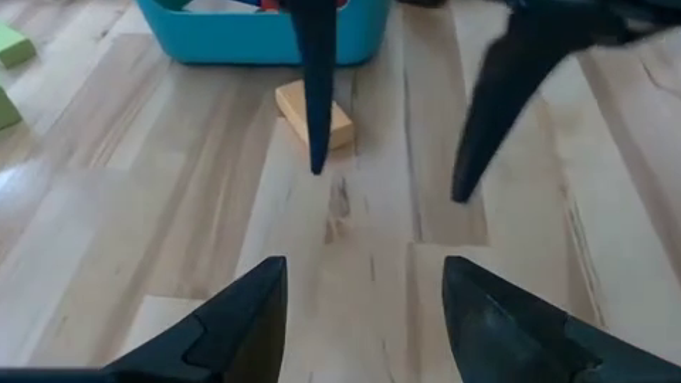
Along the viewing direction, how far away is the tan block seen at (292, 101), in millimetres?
311 mm
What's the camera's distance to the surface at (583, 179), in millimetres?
273 mm
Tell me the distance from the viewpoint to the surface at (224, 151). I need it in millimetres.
300 mm
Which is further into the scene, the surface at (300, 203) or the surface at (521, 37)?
The surface at (300, 203)
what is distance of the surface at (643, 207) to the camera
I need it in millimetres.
258 mm
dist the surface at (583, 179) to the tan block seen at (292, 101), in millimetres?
187 mm
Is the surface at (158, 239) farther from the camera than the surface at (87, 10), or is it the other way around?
The surface at (87, 10)
